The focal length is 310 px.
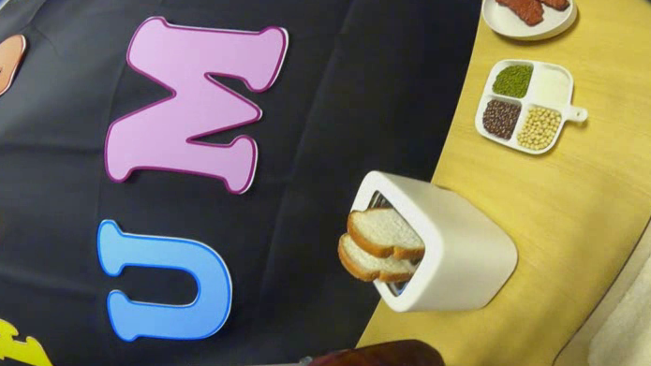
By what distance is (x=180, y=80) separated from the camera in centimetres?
48.1

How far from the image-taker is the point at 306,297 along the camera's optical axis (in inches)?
24.60

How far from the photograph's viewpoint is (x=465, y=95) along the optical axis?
50.2cm

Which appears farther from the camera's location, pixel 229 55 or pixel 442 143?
pixel 442 143

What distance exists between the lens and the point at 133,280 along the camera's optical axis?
1.664 feet

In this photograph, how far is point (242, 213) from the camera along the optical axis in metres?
0.559

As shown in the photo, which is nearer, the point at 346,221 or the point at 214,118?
the point at 214,118

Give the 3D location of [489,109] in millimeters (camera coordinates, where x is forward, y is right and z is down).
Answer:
(430, 263, -151)

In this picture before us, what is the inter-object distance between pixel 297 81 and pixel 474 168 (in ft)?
1.165

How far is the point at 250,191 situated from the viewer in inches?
21.89

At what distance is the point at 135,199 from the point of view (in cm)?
49.6

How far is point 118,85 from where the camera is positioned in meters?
0.450

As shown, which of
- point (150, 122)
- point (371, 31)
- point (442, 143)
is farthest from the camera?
point (442, 143)

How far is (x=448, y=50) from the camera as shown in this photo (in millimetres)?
592

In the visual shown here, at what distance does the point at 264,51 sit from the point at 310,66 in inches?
3.63

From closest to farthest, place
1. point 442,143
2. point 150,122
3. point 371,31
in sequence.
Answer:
point 150,122 → point 371,31 → point 442,143

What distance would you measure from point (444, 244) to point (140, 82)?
0.578 metres

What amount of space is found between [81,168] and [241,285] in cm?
44.7

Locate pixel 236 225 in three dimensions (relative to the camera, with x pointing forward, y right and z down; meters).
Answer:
(0.560, -0.172, 0.088)

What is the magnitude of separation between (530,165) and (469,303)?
236 mm

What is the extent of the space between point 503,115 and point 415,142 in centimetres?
23.5

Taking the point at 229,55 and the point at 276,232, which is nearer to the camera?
the point at 229,55

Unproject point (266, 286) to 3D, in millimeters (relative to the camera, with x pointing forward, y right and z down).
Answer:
(597, -127, 248)
